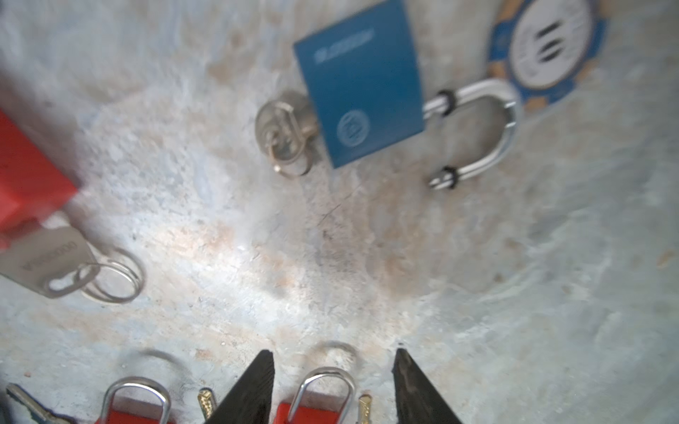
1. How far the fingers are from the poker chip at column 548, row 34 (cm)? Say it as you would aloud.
Fourteen centimetres.
